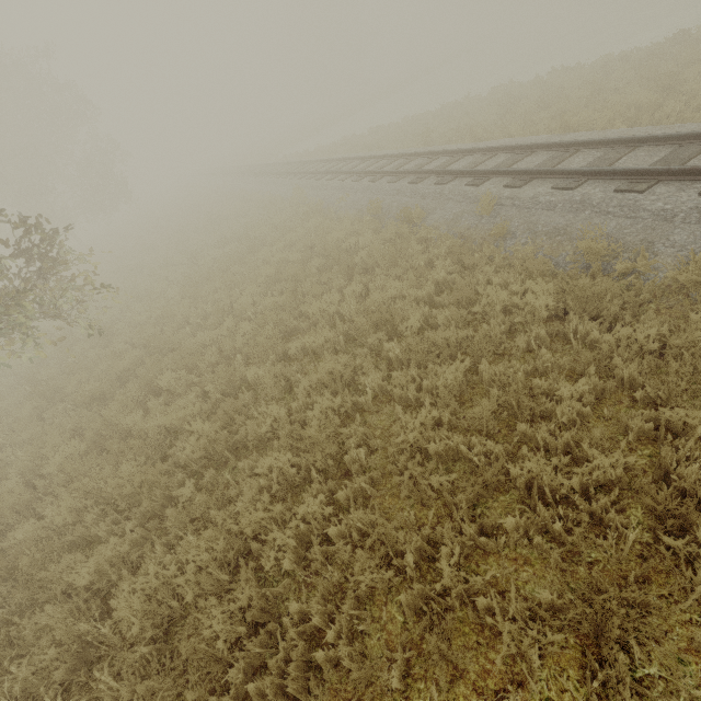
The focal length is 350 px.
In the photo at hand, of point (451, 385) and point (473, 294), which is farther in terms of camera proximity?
point (473, 294)

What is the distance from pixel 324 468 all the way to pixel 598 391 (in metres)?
3.57

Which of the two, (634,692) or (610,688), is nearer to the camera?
(634,692)

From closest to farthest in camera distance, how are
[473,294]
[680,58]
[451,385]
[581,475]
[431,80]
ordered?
[581,475], [451,385], [473,294], [680,58], [431,80]

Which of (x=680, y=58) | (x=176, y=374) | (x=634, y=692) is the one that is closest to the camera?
(x=634, y=692)

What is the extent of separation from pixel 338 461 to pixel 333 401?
3.19 feet

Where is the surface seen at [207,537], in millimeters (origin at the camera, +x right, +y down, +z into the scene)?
(-1593, 2081, 3906)

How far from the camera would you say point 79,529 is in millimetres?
5059

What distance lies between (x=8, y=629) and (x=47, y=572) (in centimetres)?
61

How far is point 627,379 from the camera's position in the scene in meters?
4.09

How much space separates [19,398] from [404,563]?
1208 cm

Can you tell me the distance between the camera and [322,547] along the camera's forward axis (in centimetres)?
377

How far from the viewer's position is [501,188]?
8.23 m

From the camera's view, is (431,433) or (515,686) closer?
(515,686)

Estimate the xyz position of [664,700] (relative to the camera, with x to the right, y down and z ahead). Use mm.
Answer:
(2028, 2262, 2266)

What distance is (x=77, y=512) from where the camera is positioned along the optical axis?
5.44 meters

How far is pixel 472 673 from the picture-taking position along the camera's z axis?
283 centimetres

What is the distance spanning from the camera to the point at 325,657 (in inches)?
122

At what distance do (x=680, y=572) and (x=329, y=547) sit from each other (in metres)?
3.01

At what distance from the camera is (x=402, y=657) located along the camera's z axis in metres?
3.01

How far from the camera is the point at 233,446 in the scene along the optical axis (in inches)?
226

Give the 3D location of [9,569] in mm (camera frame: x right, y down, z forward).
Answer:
(-4746, 3039, 4875)
